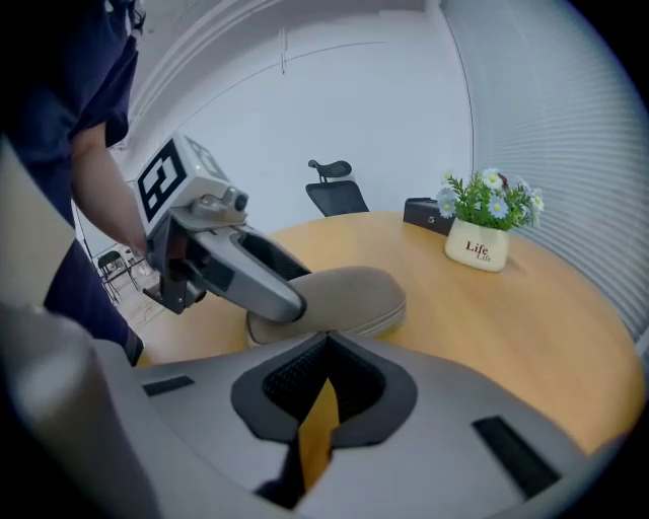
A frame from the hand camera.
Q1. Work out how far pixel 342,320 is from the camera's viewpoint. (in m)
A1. 0.11

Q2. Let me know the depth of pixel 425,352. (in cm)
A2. 12

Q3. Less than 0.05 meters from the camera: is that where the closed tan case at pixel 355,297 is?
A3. No.

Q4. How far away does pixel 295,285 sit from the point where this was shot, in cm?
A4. 13

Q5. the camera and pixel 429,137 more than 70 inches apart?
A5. No.

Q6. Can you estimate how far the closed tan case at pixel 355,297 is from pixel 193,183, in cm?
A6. 15

